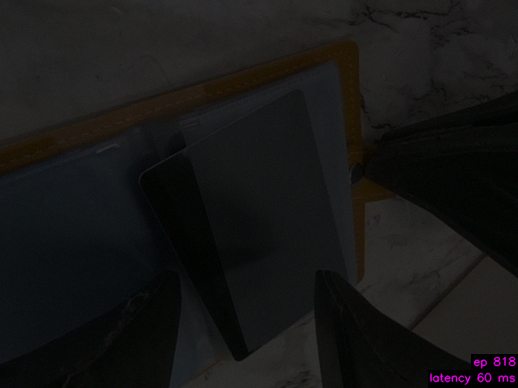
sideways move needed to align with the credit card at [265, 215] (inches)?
Right: 0.2 in
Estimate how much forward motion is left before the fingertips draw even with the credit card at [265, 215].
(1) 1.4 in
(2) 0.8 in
2
